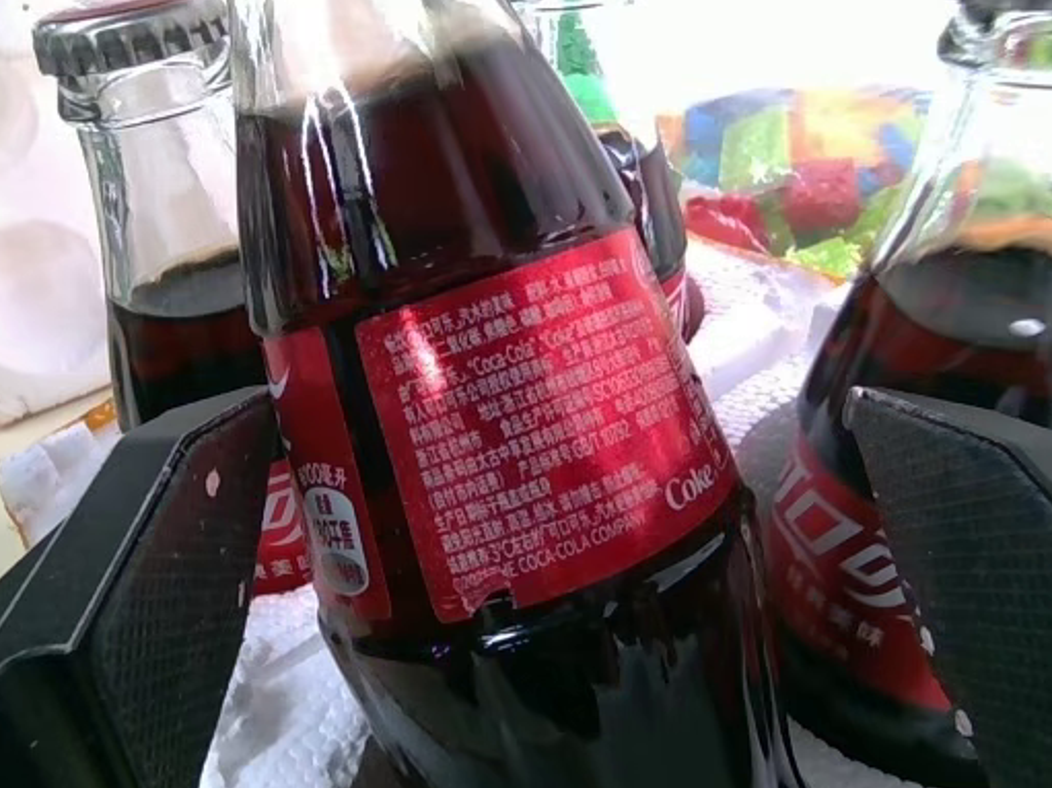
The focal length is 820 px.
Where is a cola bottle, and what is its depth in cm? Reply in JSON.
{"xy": [530, 505], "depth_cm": 7.8}
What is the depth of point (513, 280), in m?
0.080
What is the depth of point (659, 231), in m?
0.200
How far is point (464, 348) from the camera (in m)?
0.079
